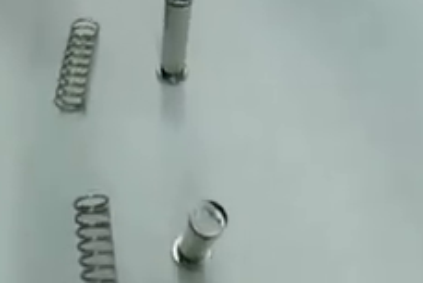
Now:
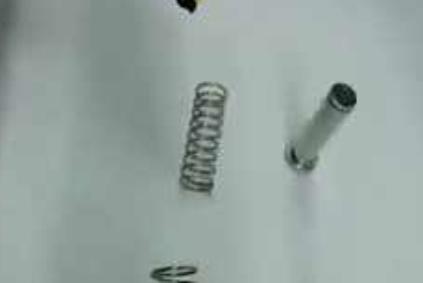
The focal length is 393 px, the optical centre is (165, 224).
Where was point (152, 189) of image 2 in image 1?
[33, 116]
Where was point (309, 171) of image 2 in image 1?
[180, 82]
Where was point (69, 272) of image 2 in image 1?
out of view
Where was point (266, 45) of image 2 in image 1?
out of view
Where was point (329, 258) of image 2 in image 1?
[206, 157]
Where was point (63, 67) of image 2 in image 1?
out of view
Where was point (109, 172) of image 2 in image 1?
out of view
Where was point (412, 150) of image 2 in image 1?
[293, 58]
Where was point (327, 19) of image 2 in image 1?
out of view
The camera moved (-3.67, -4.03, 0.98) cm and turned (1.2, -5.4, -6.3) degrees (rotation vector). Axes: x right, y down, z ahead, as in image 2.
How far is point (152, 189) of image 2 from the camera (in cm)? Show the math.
In image 1: (33, 116)
Lens distortion: too large to triangulate
Depth ~ 18.1 cm
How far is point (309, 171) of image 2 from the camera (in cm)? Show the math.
In image 1: (180, 82)
Lens distortion: too large to triangulate
Depth ~ 18.3 cm
